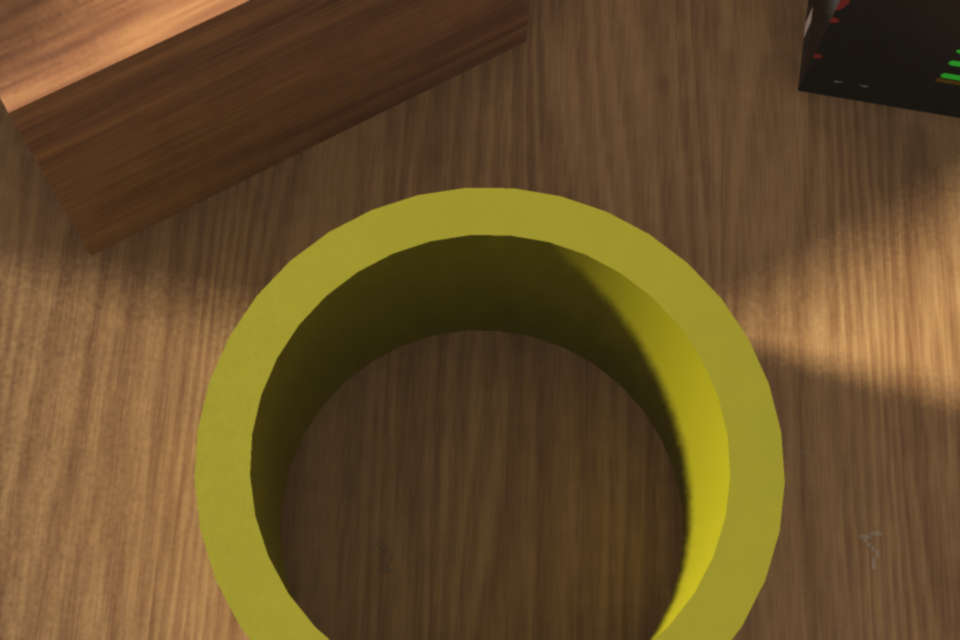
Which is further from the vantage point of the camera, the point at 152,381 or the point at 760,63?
the point at 760,63

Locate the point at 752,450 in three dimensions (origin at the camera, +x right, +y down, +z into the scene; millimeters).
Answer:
(43, 21, 237)

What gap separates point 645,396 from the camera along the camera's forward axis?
0.28 m

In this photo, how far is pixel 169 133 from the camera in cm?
27.2

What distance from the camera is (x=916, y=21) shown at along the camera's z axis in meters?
0.28

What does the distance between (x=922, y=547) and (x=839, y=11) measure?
0.337ft

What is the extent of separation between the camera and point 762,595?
27.8 centimetres

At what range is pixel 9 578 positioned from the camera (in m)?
0.28

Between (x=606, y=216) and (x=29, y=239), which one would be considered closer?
(x=606, y=216)

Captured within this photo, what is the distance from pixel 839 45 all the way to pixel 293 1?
110 millimetres

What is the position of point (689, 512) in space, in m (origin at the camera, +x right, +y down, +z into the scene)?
(0.039, 0.035, 0.274)

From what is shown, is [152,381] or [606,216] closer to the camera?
[606,216]

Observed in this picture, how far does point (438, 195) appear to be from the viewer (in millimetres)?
251

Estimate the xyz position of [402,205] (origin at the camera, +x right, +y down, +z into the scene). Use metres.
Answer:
(-0.013, -0.019, 0.250)

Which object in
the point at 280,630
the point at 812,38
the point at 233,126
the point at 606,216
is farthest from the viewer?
the point at 812,38

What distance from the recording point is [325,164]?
0.30 m

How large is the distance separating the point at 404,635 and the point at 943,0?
0.15 metres

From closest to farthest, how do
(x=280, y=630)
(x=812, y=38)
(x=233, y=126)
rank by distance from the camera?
(x=280, y=630)
(x=233, y=126)
(x=812, y=38)

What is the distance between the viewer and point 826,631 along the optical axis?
0.905 feet

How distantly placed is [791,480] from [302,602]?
95 millimetres

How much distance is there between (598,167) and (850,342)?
0.203ft

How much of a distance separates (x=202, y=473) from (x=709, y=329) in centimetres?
8.5

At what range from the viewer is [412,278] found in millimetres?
261
